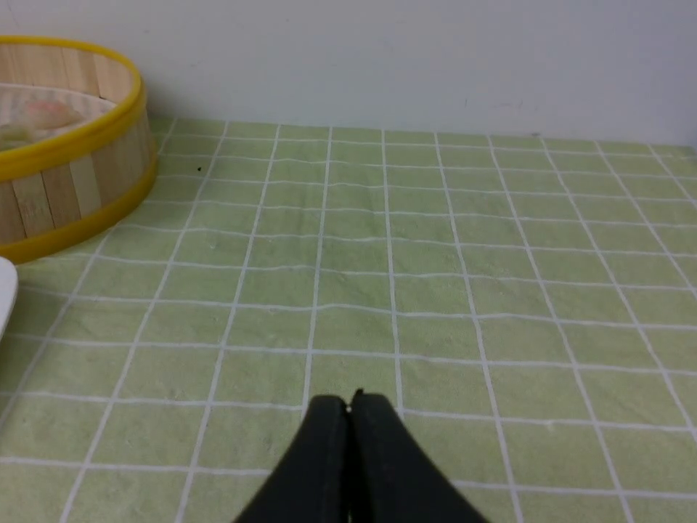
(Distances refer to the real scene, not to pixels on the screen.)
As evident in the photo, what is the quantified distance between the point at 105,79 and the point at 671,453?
0.497 metres

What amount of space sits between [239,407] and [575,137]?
429 mm

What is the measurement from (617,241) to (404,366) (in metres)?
0.208

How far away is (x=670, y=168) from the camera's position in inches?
22.35

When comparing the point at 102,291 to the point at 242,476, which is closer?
the point at 242,476

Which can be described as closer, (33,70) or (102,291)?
(102,291)

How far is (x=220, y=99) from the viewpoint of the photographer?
0.603m

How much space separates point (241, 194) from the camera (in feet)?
1.639

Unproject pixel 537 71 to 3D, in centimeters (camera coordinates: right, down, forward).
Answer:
(16.2, -16.3, 57.7)

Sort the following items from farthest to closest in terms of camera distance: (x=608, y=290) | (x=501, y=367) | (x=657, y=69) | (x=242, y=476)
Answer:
(x=657, y=69) → (x=608, y=290) → (x=501, y=367) → (x=242, y=476)

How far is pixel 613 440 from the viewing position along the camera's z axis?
317mm

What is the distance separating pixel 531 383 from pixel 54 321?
0.263 metres

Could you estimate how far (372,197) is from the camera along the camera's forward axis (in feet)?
1.655

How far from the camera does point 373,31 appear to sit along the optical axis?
1.848ft

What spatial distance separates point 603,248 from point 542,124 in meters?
0.184

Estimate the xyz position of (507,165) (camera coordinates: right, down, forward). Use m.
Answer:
(0.133, -0.080, 0.559)

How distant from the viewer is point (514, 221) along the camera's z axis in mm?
485

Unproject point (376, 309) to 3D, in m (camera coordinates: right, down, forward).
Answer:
(0.017, 0.028, 0.391)

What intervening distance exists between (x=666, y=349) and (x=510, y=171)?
221 millimetres

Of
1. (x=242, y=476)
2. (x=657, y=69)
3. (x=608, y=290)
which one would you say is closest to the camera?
(x=242, y=476)

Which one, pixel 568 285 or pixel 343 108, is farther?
pixel 343 108

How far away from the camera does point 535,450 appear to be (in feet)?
1.016

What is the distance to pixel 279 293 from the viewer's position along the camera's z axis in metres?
0.398
